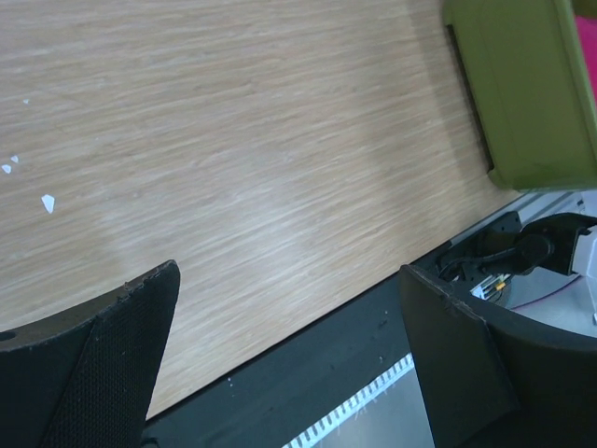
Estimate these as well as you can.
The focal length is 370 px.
nearer to lens (the surface at (34, 248) / the surface at (348, 126)) = surface at (34, 248)
the surface at (157, 428) observed depth (metres) = 0.352
the surface at (292, 311) depth (metres) = 0.424
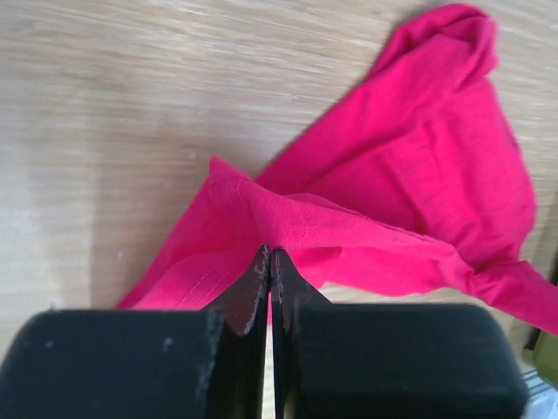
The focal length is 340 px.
nearer to lens (the surface at (327, 132) / the surface at (509, 164)) = surface at (327, 132)
the surface at (465, 290) observed depth (metres) = 0.439
the surface at (154, 305) depth (metres) = 0.263
